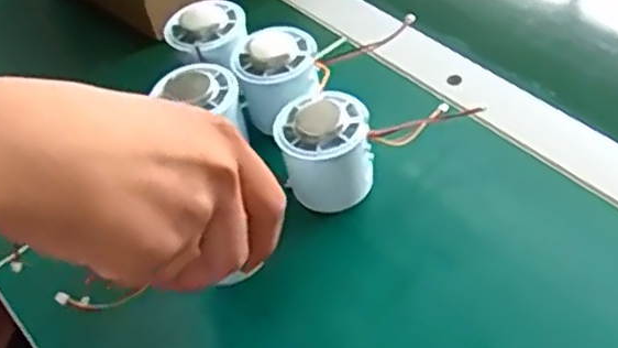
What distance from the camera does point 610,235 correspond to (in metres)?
0.438

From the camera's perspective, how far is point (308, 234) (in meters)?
0.478

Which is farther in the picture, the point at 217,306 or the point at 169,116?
the point at 217,306

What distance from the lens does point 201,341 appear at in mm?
471

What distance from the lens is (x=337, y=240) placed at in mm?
473

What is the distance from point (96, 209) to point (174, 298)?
0.608 feet

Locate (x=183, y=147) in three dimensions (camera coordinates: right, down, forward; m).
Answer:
(-0.051, -0.011, 0.325)

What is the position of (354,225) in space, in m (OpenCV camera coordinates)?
(0.027, 0.030, 0.475)

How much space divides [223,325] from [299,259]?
0.059 metres

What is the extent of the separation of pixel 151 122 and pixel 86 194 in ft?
0.138

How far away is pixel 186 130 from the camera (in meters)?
0.329

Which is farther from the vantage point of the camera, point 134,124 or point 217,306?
point 217,306

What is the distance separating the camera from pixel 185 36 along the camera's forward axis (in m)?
0.546

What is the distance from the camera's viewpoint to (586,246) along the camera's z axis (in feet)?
1.420

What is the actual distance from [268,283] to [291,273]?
0.015 m

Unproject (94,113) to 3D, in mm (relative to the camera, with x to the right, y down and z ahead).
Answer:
(-83, -23, 310)

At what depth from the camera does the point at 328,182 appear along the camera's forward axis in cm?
45.8

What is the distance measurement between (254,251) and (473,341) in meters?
0.125

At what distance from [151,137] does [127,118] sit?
0.012 m

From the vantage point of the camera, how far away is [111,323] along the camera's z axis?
469 mm
